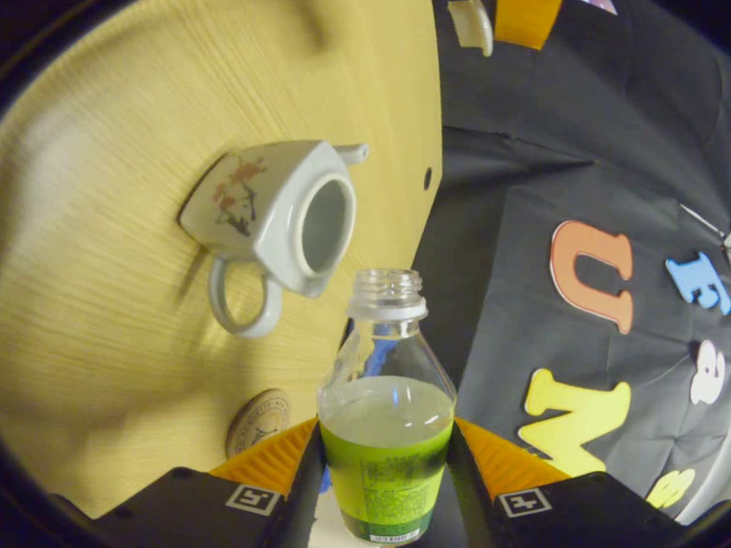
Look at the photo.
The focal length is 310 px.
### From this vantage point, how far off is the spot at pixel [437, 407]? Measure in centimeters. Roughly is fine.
about 10 cm

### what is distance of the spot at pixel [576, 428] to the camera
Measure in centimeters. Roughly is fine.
about 45 cm

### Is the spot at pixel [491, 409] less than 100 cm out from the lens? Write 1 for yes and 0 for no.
1

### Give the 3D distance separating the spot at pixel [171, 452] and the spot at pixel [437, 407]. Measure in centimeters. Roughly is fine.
about 15 cm

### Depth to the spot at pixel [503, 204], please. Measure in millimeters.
about 774 mm

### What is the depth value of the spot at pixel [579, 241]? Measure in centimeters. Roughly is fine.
about 69 cm

